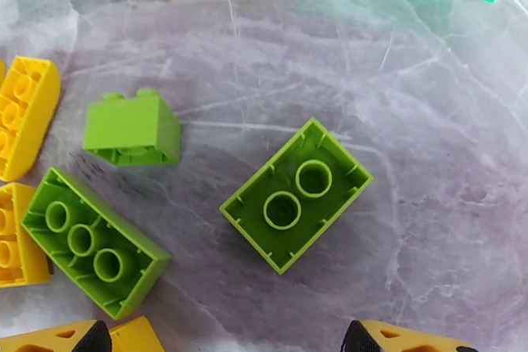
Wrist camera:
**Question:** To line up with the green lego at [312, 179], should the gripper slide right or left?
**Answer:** Right

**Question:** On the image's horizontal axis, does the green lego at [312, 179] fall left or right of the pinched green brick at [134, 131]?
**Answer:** Right

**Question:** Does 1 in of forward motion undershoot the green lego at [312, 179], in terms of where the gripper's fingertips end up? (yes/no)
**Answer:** Yes

